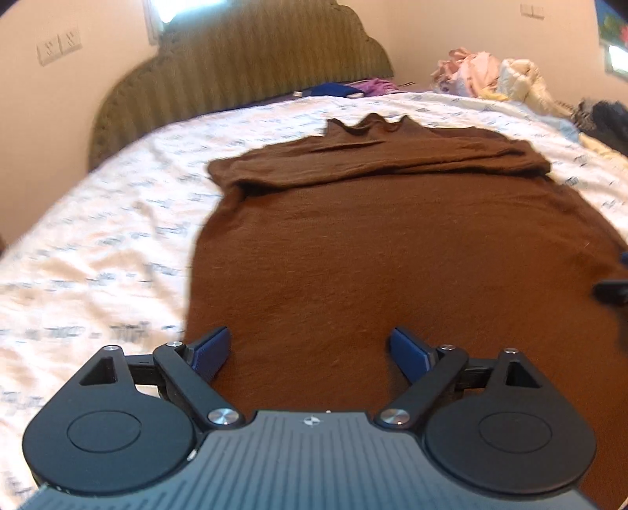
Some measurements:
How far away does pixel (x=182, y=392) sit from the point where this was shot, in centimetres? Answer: around 6.8 centimetres
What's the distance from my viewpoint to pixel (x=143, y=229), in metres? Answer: around 0.268 metres
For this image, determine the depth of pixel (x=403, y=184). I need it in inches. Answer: around 10.8 inches
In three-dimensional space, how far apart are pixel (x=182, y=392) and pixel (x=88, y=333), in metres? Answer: around 0.157 metres
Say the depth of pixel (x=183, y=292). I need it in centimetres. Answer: around 18.9 centimetres
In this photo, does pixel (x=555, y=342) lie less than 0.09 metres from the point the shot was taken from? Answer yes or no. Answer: no
